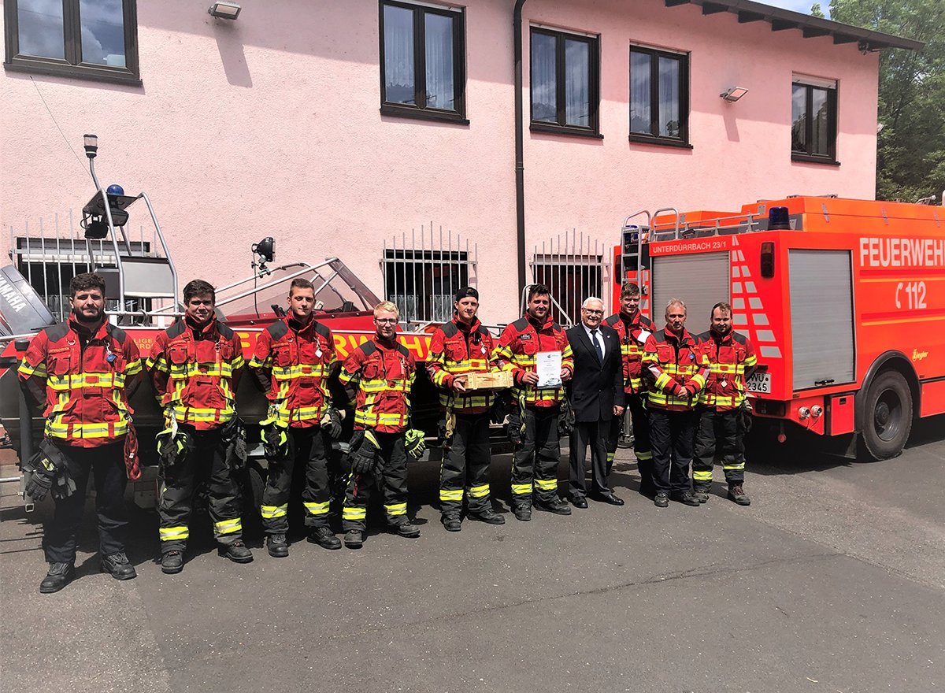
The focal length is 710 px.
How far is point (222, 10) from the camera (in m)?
8.164
